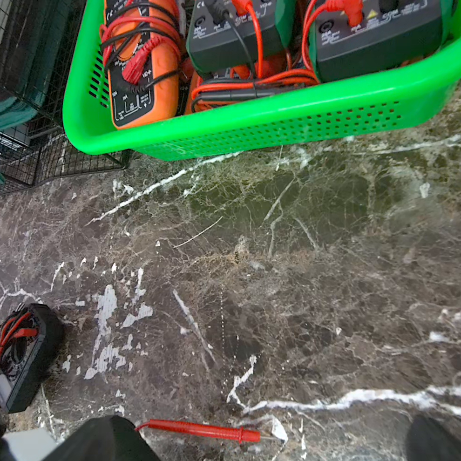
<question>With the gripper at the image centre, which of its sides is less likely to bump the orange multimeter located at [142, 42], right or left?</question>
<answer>Right.</answer>
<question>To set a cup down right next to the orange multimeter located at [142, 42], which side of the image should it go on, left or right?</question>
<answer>Left.</answer>
